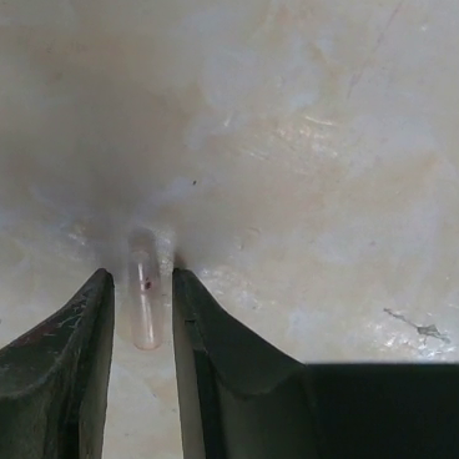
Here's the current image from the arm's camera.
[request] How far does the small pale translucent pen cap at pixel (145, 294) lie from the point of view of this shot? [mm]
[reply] 154
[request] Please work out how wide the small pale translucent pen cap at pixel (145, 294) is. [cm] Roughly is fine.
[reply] 1
